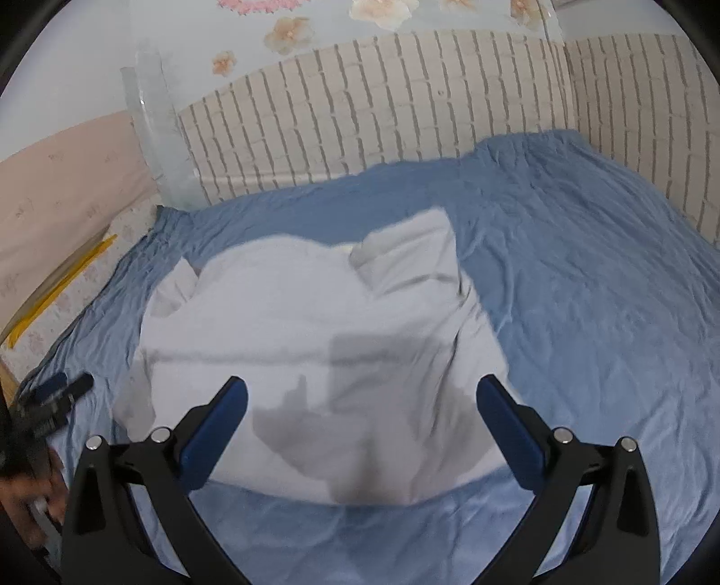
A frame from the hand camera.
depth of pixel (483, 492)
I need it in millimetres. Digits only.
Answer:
173
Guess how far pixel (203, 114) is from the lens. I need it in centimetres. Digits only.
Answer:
98.0
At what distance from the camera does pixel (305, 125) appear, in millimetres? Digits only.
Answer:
1010
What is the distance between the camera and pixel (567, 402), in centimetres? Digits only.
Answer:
21.8
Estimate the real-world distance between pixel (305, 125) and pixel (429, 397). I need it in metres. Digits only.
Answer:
1.177
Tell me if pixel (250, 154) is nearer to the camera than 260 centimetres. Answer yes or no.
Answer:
yes
